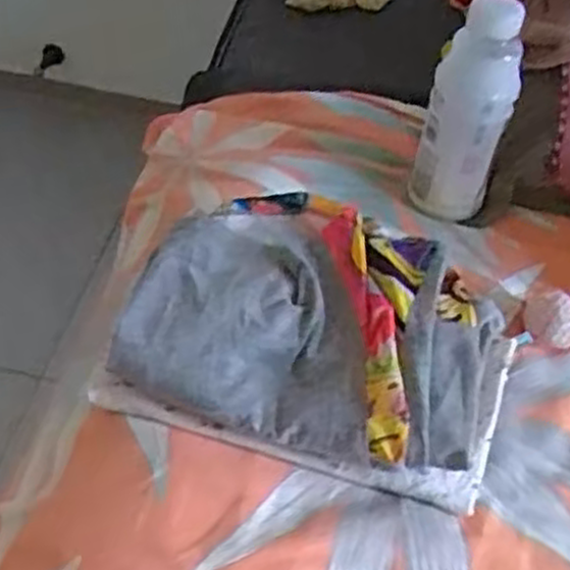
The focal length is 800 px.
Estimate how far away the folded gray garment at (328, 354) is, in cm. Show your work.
Edge pixels: (135, 282), (505, 394)
True span ≈ 26.8 cm
Span in pixels = √((505 - 135)² + (394 - 282)²) = 387 px
Distance = focal length · true span / span in pixels = 800 · 26.8 / 387 = 55.4 cm
